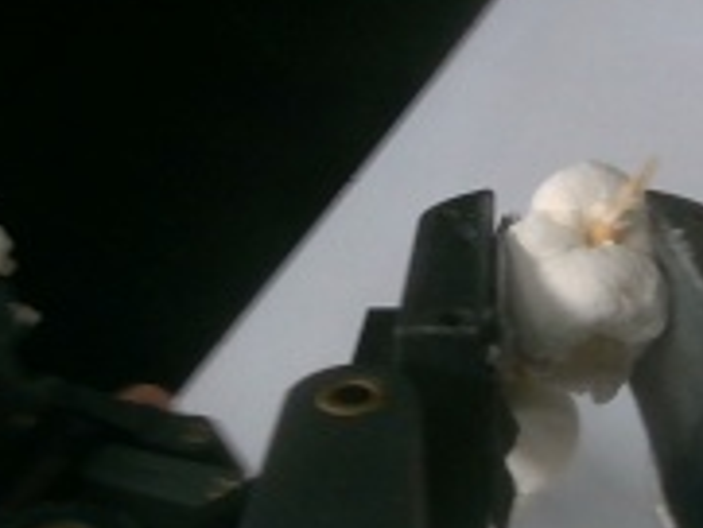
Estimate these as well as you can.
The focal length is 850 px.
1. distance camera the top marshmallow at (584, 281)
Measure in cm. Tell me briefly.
About 8.6 cm.
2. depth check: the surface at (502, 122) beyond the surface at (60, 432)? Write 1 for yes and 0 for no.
1
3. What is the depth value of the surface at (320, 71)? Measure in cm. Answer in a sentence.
Its depth is about 84.9 cm.
